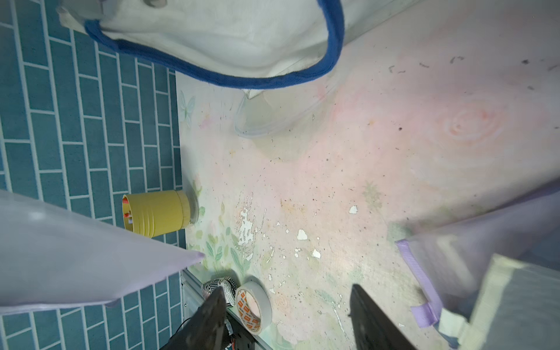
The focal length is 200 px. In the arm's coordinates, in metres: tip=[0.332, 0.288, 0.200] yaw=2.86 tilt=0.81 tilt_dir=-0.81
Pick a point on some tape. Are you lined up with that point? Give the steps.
Tape: pixel (253, 310)
Going straight down, the gripper lands at: (391, 217)
Gap right in the image: about -0.243 m
Gap up in the image: about -0.226 m
Image right, in the arm's axes = (cos(yaw), sin(yaw)) = (cos(2.86), sin(2.86)) = (-0.961, 0.278)
Image up, in the arm's axes = (-sin(yaw), cos(yaw)) = (-0.278, -0.961)
Move = gap right * image right + gap up * image up = -0.243 * (-0.961, 0.278) + (-0.226) * (-0.278, -0.961) = (0.296, 0.150) m
Target = tip + move = (0.332, 0.288) + (0.296, 0.150) = (0.628, 0.438) m
Distance to move = sqrt(0.296^2 + 0.150^2) = 0.332 m
Lined up (within 0.02 m)? 0.332 >= 0.02, so no
